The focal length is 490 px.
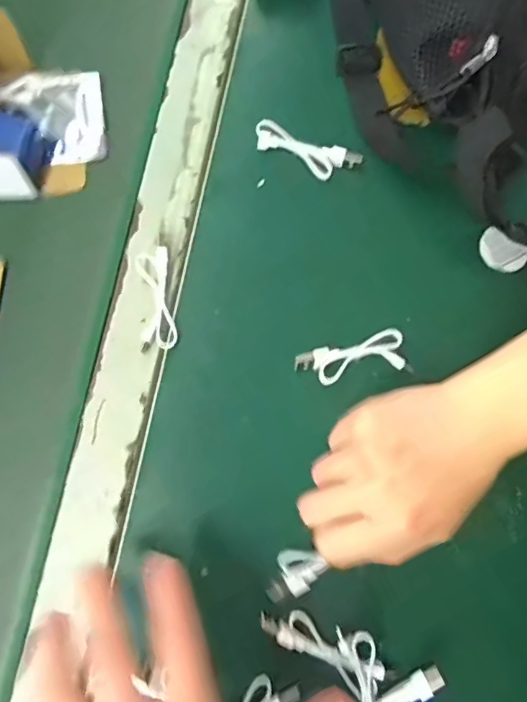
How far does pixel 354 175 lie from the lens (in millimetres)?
349

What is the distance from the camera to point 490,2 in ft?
1.06

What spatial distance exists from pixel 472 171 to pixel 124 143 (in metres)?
0.25

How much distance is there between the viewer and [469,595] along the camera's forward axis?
1.014ft

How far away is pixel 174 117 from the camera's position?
0.35 meters

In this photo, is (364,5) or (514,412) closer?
(514,412)

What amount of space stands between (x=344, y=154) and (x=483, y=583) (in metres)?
0.30

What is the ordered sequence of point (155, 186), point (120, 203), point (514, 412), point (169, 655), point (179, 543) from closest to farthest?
1. point (169, 655)
2. point (514, 412)
3. point (179, 543)
4. point (155, 186)
5. point (120, 203)

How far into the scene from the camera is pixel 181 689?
215 millimetres

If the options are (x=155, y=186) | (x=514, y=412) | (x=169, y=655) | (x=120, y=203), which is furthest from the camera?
(x=120, y=203)

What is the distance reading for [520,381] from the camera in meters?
0.27

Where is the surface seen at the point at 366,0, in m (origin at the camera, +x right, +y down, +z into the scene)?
(0.077, -0.260, 0.361)

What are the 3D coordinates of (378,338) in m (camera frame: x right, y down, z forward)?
(0.076, -0.008, 0.321)

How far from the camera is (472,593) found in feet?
1.01

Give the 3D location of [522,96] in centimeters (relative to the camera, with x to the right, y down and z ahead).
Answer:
(18.2, -17.8, 34.1)

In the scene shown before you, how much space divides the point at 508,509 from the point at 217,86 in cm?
35.4

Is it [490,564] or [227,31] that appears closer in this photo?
[490,564]

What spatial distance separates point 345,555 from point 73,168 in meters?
0.31

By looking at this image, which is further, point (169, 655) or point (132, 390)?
point (132, 390)

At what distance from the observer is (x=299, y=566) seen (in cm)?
29.3

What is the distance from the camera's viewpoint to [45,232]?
0.35 metres

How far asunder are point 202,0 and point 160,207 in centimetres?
16.7

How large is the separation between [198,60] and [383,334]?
0.792 ft
